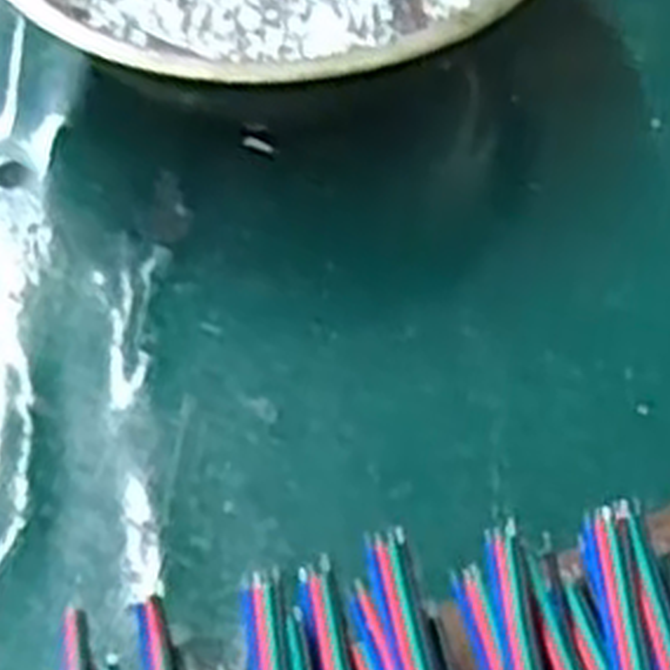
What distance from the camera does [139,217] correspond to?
1.061 ft

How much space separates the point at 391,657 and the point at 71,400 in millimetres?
97

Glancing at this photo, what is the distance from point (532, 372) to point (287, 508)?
56 mm

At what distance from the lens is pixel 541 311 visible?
0.306m

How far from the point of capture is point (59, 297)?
1.014 ft

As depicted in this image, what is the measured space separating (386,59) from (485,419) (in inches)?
2.94

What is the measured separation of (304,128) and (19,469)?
10.5 cm

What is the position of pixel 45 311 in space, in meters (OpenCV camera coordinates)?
(-0.058, -0.005, 0.306)

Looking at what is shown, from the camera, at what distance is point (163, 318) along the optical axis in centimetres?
30.4

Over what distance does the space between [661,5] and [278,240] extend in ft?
0.399

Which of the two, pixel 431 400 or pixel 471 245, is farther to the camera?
pixel 471 245

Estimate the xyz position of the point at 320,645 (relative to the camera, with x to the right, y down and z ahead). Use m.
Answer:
(-0.002, 0.045, 0.224)

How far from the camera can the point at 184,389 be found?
11.51 inches

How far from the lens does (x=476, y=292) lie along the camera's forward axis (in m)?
0.310

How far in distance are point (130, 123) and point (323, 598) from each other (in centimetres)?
15.2

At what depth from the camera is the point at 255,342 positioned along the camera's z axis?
0.300 metres

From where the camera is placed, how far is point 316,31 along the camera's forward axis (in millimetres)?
342

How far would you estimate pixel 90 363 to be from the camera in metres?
0.297

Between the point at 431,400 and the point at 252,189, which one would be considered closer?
the point at 431,400

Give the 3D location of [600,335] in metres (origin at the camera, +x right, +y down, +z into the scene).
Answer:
(0.053, 0.000, 0.300)
